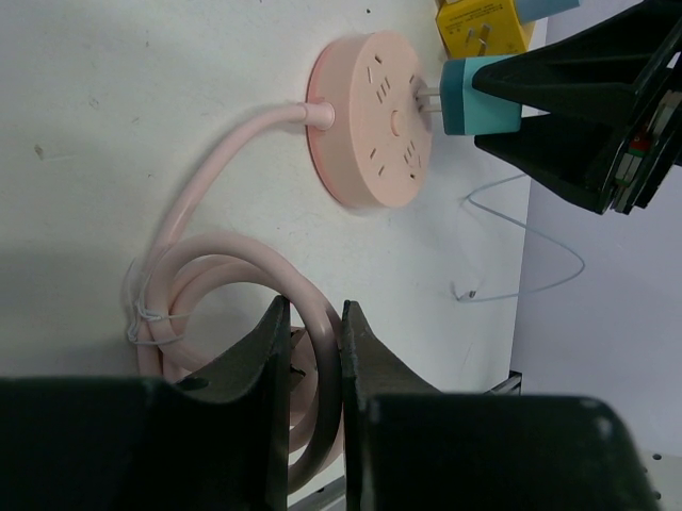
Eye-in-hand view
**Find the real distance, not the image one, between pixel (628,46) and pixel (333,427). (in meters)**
It's about 0.217 m.

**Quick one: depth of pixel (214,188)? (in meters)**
The depth is 0.178 m.

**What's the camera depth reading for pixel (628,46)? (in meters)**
Estimated at 0.195 m.

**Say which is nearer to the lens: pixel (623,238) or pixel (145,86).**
Pixel (145,86) is nearer the lens.

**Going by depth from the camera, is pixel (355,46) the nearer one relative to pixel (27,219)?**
Nope.

